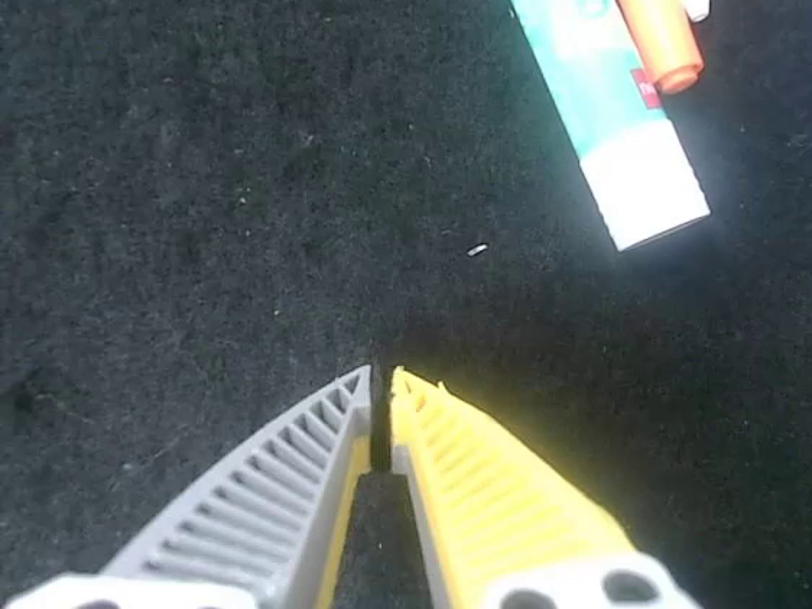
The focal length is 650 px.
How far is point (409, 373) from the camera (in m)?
0.138
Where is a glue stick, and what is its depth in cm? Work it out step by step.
Location: (637, 169)
Edges: (552, 96), (639, 57)
Span in pixels = √((639 − 552)² + (96 − 57)²) = 95 px
Physical span ≈ 1.9 cm
Depth = focal length × physical span / span in pixels = 650 × 1.9 / 95 = 13.0 cm
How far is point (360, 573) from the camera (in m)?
0.134
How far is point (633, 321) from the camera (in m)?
0.141
